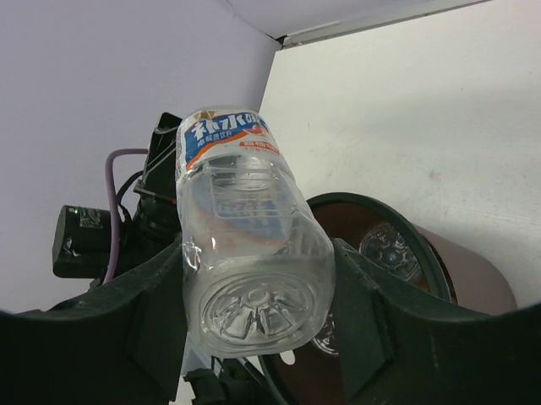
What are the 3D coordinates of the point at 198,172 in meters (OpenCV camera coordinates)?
(-0.032, -0.013, 0.153)

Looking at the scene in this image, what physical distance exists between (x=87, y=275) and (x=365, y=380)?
32.3 cm

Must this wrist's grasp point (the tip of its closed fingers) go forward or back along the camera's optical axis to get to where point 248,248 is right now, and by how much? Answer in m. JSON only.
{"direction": "back", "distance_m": 0.033}

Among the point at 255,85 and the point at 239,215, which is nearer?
the point at 239,215

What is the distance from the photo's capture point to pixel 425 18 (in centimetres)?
53.4

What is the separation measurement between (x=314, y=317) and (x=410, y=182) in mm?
424

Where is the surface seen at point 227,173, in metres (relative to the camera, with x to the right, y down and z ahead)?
(-0.018, -0.013, 0.149)

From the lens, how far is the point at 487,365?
4.9cm

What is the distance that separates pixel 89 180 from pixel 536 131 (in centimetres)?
74.7

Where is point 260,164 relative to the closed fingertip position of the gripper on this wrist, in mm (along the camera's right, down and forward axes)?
(-1, -35, 4)

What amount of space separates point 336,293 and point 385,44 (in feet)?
1.894

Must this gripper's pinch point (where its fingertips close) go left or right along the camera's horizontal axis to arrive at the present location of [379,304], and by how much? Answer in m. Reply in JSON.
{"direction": "right", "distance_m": 0.031}

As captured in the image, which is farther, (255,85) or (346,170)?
(255,85)

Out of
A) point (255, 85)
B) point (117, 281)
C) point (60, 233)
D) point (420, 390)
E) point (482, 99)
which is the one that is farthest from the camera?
point (255, 85)

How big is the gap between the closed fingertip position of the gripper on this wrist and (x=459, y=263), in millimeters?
221

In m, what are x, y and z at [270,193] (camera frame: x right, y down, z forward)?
(0.001, -0.003, 0.139)

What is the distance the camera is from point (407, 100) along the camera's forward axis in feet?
1.739

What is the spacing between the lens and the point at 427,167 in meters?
0.483

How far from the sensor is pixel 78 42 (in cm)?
61.9

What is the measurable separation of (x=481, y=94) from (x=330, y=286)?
1.479ft

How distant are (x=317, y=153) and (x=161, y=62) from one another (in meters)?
0.391

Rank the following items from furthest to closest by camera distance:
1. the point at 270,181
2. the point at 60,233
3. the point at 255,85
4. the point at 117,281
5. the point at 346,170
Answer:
the point at 255,85, the point at 346,170, the point at 60,233, the point at 270,181, the point at 117,281

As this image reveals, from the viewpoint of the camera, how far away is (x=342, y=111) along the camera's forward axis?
2.065ft

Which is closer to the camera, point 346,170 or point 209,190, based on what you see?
point 209,190

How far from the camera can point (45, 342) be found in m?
0.049

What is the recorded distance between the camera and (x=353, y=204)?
27.9cm

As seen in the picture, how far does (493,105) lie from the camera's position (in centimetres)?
43.1
